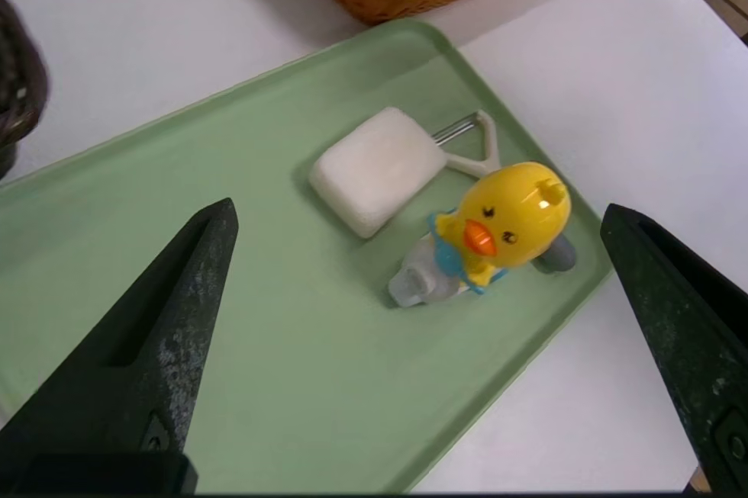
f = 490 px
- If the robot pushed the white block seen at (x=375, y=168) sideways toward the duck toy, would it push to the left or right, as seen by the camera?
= right
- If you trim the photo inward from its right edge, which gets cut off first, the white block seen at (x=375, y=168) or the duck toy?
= the duck toy
